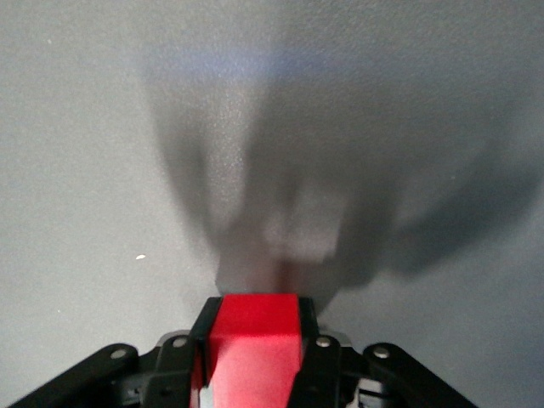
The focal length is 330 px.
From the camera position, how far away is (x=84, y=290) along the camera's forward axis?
0.17 metres

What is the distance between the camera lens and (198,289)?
15.8cm

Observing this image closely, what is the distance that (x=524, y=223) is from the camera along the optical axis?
0.12 metres

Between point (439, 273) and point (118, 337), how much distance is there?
17.3cm

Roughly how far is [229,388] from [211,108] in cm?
10.4

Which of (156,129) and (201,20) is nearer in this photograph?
(201,20)

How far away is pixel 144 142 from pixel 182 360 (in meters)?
0.08

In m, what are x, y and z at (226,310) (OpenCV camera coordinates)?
(-0.020, 0.044, 0.138)

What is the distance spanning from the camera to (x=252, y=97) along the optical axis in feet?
0.35

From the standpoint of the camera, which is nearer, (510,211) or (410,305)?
(510,211)

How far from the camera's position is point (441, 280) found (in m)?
0.14

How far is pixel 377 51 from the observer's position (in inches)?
3.75

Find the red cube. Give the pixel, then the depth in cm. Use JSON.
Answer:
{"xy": [254, 339], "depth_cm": 12.2}

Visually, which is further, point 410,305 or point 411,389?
point 410,305

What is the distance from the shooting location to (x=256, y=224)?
13.4cm

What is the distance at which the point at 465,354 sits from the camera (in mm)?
162

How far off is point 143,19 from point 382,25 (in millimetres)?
70

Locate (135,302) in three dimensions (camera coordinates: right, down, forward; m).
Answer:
(-0.071, 0.050, 0.168)
